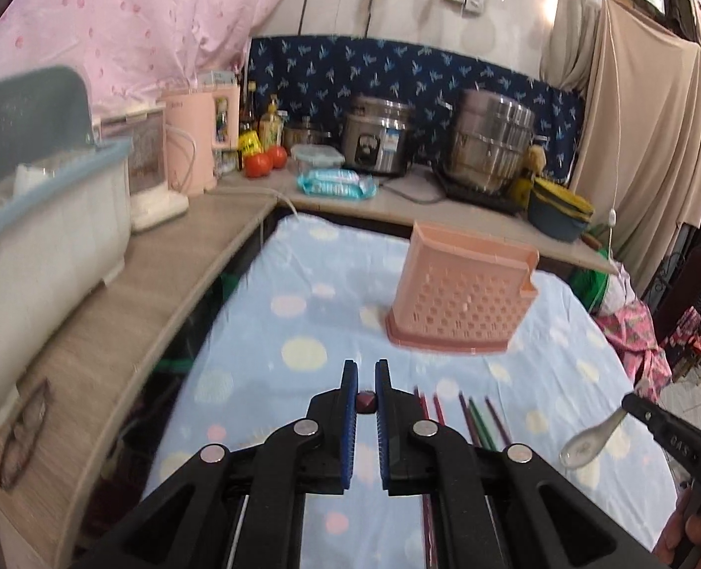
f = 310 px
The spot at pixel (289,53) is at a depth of 95.3cm.
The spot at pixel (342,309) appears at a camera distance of 41.9cm.
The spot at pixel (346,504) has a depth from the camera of 21.3cm.
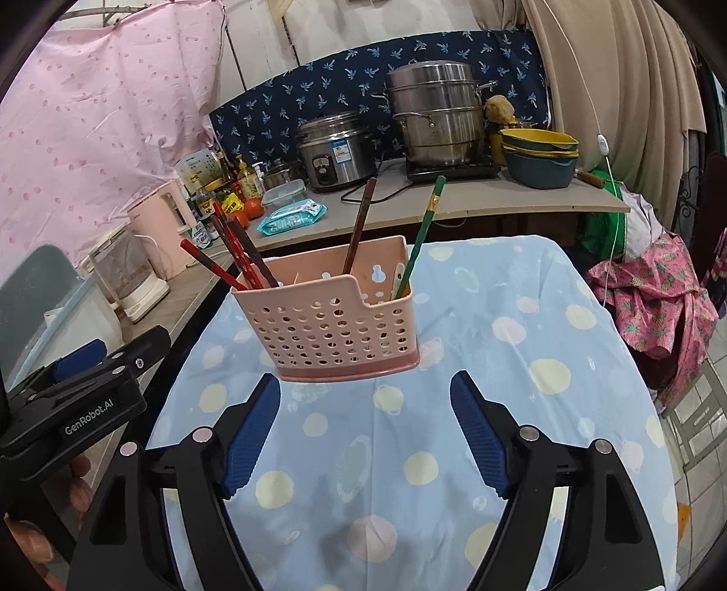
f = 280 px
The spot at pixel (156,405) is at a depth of 37.7cm.
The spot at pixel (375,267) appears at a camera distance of 31.4cm.
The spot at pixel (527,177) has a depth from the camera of 60.7cm.
